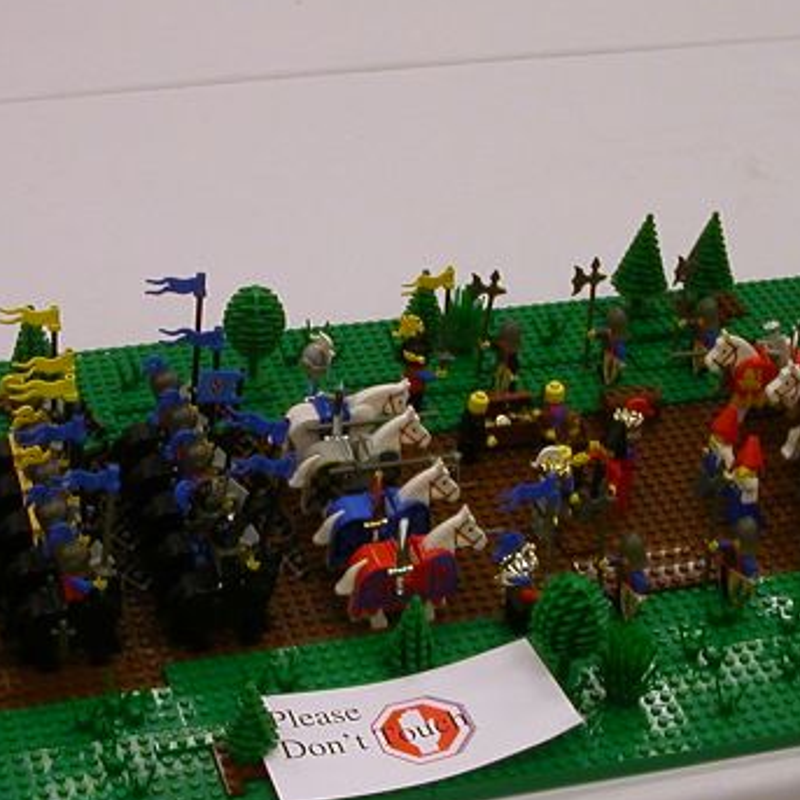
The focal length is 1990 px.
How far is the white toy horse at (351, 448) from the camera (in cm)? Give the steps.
Edge pixels: (288, 483), (431, 434)
Actual size: about 7.8 cm
Apparent size = sqrt((431 - 288)^2 + (483 - 434)^2) = 151 px
Depth = focal length * actual size / apparent size = 1990 * 7.8 / 151 = 102.8 cm
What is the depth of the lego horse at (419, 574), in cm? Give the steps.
Edge pixels: (343, 604), (486, 533)
Actual size: about 7.8 cm
Apparent size = sqrt((486 - 343)^2 + (604 - 533)^2) = 160 px
Depth = focal length * actual size / apparent size = 1990 * 7.8 / 160 = 97.0 cm
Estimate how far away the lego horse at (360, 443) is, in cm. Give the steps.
Edge pixels: (288, 481), (430, 432)
Actual size: about 7.8 cm
Apparent size = sqrt((430 - 288)^2 + (481 - 432)^2) = 150 px
Depth = focal length * actual size / apparent size = 1990 * 7.8 / 150 = 103.5 cm
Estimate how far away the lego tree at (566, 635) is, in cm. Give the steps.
Edge pixels: (565, 571), (565, 685)
Actual size: about 5.3 cm
Apparent size = 685 - 571 = 114 px
Depth = focal length * actual size / apparent size = 1990 * 5.3 / 114 = 92.5 cm
